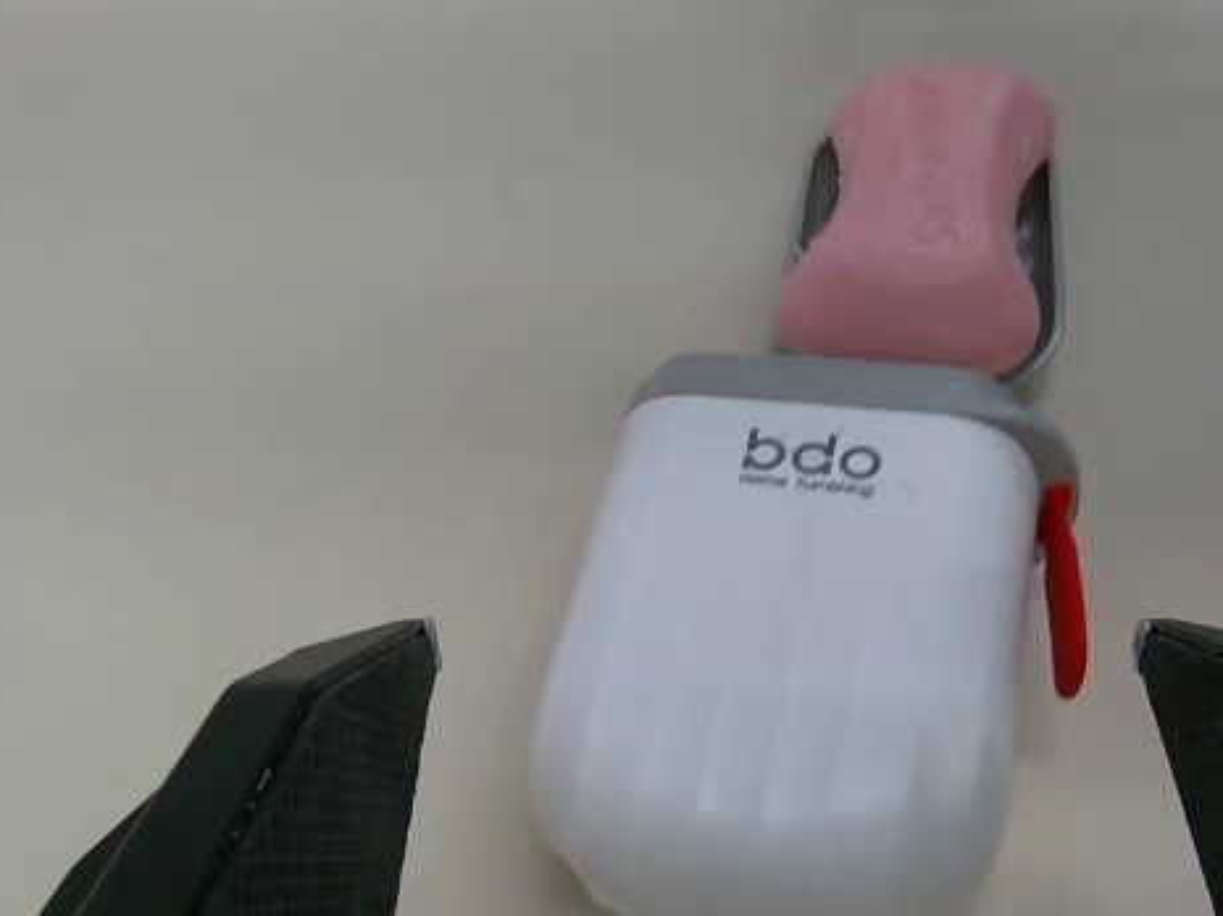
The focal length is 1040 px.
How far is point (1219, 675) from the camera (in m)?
0.087
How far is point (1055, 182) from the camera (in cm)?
21.5
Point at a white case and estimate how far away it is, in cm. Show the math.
Location: (777, 725)
Edge pixels: (568, 609), (1014, 701)
Apparent size = √((1014 - 568)² + (701 - 609)²) = 455 px
Real size ≈ 5.9 cm
Distance from the camera = focal length × real size / apparent size = 1040 × 5.9 / 455 = 13.5 cm
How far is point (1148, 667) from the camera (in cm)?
10.0
